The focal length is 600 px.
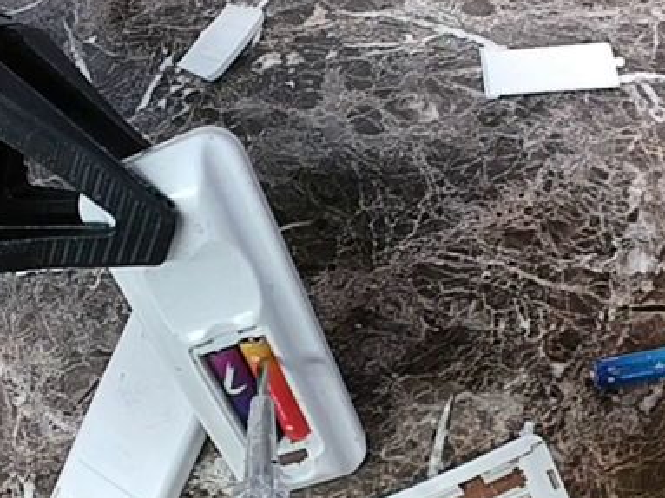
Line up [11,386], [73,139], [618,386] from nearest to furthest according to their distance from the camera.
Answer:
[73,139], [618,386], [11,386]

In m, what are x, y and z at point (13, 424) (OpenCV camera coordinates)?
(-0.162, 0.090, 0.265)

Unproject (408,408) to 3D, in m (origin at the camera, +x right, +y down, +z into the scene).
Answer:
(0.029, 0.059, 0.216)

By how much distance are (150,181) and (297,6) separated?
0.200 metres

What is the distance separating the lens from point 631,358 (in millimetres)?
190

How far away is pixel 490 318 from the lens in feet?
0.719

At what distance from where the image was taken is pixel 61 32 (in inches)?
14.70

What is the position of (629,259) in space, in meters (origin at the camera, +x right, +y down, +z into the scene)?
(0.115, 0.003, 0.211)

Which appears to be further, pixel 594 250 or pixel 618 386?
pixel 594 250

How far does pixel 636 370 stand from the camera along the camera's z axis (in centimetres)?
18.8

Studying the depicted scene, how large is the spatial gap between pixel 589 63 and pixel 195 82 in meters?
0.201

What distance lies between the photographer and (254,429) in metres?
0.124

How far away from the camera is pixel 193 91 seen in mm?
307

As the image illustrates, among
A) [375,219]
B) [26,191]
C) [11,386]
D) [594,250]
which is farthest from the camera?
[11,386]

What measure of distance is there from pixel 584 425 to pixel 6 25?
231 millimetres

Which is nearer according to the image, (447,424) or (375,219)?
(447,424)

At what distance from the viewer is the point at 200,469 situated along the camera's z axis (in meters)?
0.229

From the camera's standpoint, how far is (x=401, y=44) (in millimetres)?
278

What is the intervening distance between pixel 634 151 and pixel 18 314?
0.312m

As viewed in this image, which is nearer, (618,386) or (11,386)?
(618,386)

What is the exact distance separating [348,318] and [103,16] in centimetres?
27.6

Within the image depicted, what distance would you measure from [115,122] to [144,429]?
12.8cm

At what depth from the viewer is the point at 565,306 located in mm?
212
